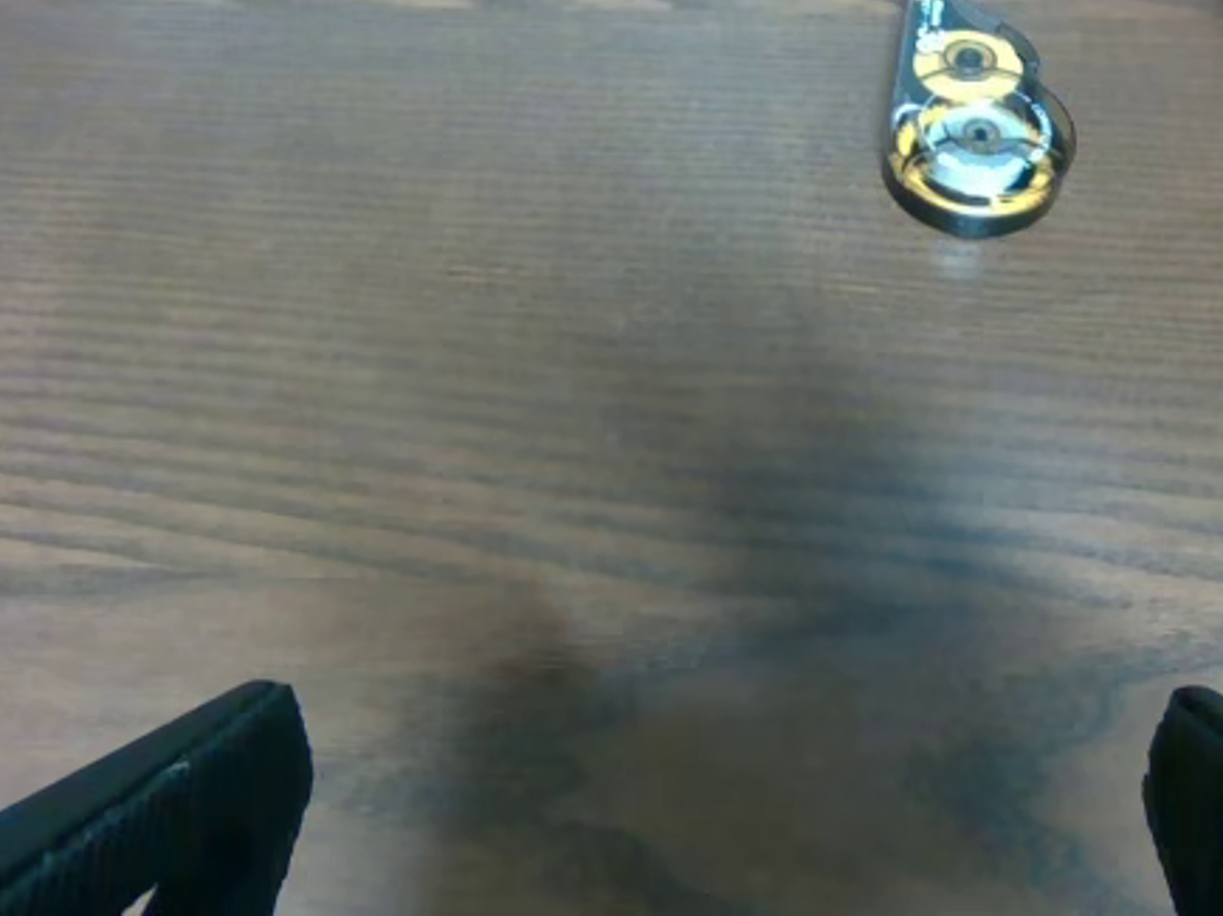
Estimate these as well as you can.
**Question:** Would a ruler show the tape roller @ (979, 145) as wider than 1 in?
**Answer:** Yep.

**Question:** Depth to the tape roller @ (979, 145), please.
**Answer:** 22.8 cm.

